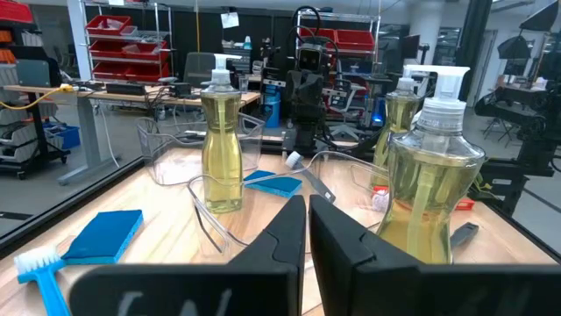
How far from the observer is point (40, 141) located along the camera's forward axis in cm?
249.8

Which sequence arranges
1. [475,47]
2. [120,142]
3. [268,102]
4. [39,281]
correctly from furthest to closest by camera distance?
[268,102] → [120,142] → [475,47] → [39,281]

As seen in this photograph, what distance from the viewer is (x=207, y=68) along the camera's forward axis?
3.539 meters

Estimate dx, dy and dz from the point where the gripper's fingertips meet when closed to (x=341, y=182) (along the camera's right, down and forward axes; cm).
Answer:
(11.7, 2.7, 50.6)

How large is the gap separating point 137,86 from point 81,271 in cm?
201.7

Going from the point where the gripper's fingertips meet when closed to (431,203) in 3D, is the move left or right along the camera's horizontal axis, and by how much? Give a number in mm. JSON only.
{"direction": "right", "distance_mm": 104}

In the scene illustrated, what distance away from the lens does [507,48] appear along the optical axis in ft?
14.292

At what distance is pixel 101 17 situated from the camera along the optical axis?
4.407 m

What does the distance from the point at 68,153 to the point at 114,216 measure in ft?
10.011

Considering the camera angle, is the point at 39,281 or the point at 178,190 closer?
the point at 39,281

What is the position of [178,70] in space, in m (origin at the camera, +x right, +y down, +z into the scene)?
(-1.731, -1.490, 4.685)

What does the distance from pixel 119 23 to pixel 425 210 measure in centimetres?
543.4

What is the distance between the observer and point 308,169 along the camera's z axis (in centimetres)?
64.7

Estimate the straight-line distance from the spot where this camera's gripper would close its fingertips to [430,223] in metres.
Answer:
0.159

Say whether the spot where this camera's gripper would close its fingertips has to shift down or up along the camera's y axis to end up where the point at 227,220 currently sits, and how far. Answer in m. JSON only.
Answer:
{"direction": "down", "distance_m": 0.076}

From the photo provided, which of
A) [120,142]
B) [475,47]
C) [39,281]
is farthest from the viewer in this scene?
[120,142]

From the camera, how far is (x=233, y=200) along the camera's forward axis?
1.540 ft

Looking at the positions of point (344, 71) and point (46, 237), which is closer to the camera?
point (46, 237)

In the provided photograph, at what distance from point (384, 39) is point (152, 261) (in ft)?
15.427

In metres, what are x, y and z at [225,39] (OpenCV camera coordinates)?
(-0.905, -1.925, 4.481)

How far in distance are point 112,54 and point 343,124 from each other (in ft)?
12.308

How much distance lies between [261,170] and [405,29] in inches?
183.25

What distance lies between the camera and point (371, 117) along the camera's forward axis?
161.89 inches

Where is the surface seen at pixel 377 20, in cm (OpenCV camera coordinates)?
(141.9, -210.0, 423.2)

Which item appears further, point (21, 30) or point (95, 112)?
point (95, 112)

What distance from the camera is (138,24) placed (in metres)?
4.519

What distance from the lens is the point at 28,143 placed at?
2.395m
